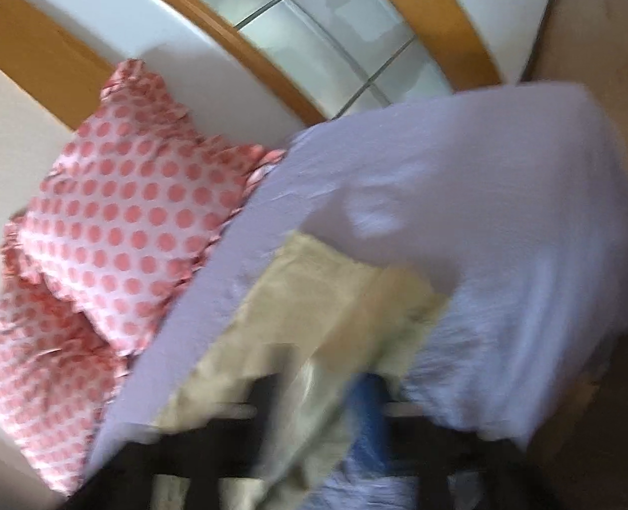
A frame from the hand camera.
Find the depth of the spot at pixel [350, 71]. 44.3 in
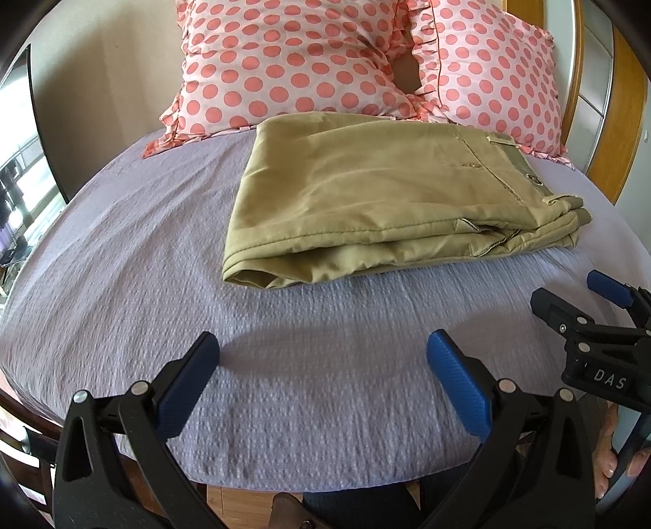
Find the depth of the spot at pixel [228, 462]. 2.9 in
